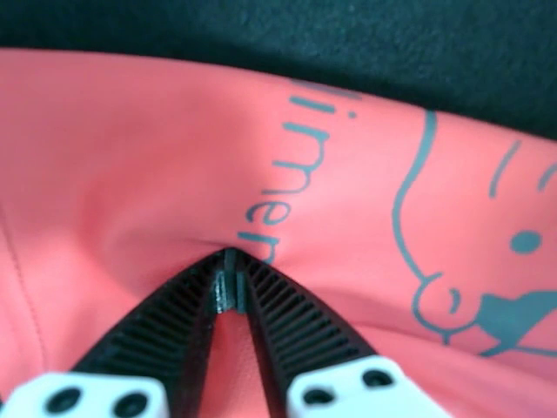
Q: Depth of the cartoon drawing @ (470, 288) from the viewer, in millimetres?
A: 136 mm
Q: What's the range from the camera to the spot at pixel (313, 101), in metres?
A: 0.117 m
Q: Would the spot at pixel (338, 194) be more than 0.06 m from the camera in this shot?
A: yes
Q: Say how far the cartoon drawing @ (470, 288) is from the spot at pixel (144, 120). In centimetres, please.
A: 12.0 cm
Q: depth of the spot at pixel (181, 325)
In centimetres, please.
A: 9.4 cm
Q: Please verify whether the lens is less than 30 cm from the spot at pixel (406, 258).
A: yes
